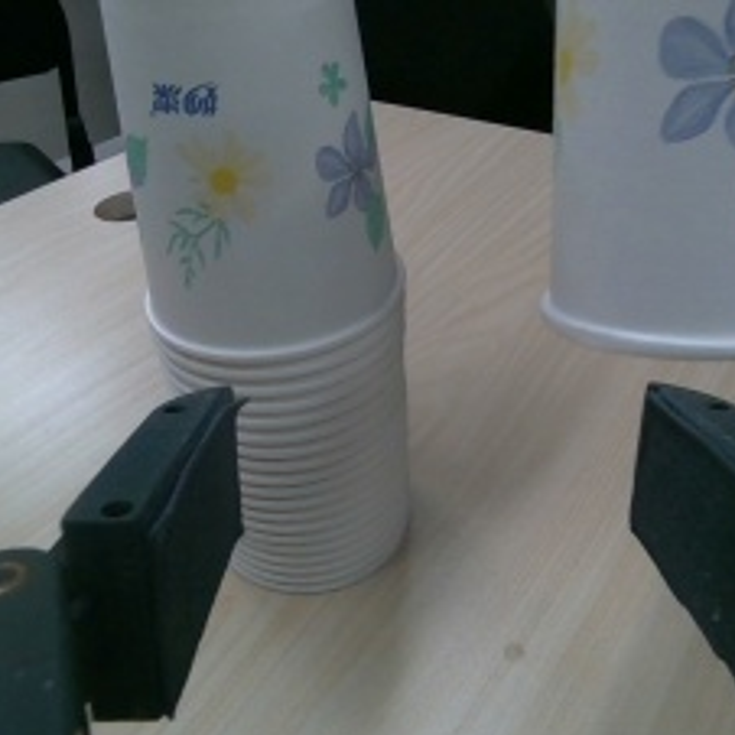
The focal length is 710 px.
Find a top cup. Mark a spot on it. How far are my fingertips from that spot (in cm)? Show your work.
Where the fingertips would meet: at (431, 437), depth: about 11.4 cm
Top cup: at (239, 73), depth: about 14.0 cm
Forward = object depth - fingertip depth = 14.0 - 11.4 = 2.6 cm
Right of the fingertips: about -3.6 cm
Down from the fingertips: about -7.1 cm
Distance = sqrt(forward^2 + right^2 + down^2) = sqrt(2.6^2 + (-3.6)^2 + (-7.1)^2) = 8.4 cm
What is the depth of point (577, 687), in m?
0.209
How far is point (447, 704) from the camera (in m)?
0.208
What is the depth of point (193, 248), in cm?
16.3
